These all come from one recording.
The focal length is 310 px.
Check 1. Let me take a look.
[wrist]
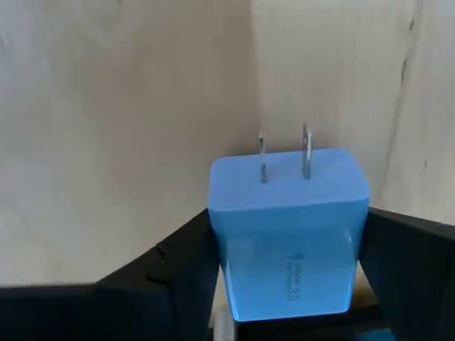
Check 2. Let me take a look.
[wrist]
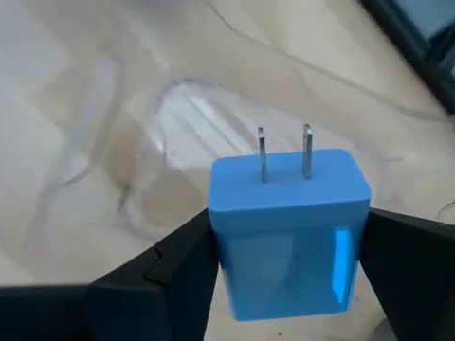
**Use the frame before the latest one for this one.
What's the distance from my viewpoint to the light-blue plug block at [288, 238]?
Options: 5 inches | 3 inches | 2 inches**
3 inches

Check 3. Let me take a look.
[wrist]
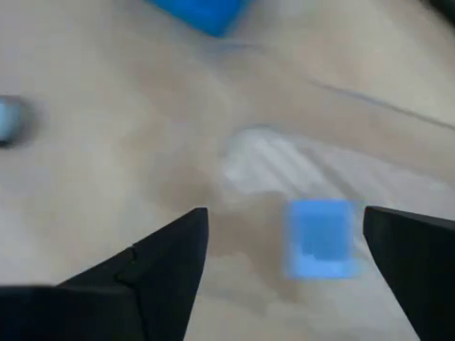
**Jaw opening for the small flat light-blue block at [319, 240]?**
2 inches

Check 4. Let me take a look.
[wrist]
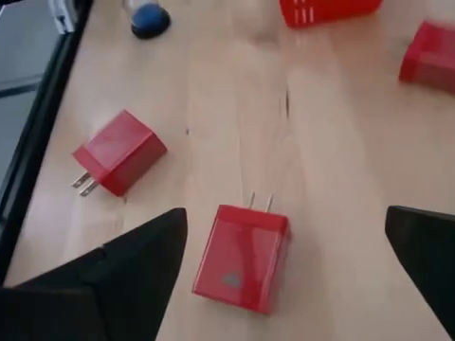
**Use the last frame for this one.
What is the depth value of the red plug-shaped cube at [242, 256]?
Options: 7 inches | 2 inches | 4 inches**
7 inches

